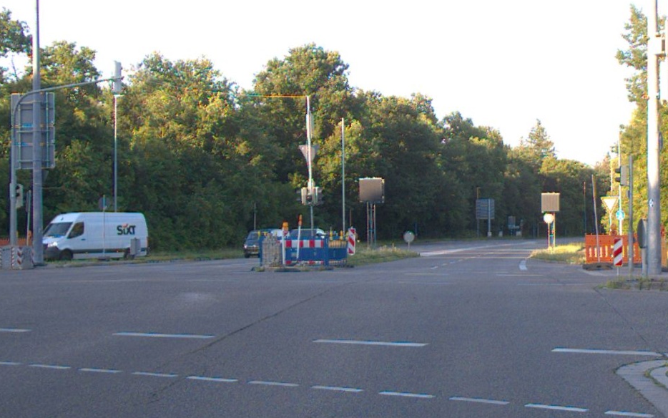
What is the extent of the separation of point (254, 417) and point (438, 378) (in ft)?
8.26

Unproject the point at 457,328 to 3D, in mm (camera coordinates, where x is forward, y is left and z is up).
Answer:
(15546, -1665, -1534)

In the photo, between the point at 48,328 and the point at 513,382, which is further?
the point at 48,328

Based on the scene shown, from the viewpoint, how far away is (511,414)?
8840 millimetres

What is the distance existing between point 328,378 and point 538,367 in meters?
2.18

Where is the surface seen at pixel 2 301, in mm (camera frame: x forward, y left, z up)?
(23110, 6288, -1696)

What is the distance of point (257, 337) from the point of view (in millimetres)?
14989

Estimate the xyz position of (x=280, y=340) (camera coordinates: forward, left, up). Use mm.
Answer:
(14752, 661, -1579)

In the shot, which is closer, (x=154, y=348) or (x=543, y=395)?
(x=543, y=395)

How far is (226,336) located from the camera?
15331mm

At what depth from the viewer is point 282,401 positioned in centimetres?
971

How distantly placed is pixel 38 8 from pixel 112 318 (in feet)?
117

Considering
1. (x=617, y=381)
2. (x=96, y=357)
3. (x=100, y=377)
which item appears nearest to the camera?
(x=617, y=381)

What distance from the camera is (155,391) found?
10.5 m

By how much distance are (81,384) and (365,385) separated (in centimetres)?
266

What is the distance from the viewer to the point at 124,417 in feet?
29.7

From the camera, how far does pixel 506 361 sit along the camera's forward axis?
39.5 feet

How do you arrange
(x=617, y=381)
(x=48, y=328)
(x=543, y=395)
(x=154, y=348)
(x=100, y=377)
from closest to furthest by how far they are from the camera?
1. (x=543, y=395)
2. (x=617, y=381)
3. (x=100, y=377)
4. (x=154, y=348)
5. (x=48, y=328)

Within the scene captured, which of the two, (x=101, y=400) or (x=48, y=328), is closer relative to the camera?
(x=101, y=400)

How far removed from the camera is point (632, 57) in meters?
77.7

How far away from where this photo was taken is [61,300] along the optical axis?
22.9 meters

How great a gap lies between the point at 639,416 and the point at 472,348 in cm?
484

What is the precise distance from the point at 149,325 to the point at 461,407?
8747 millimetres
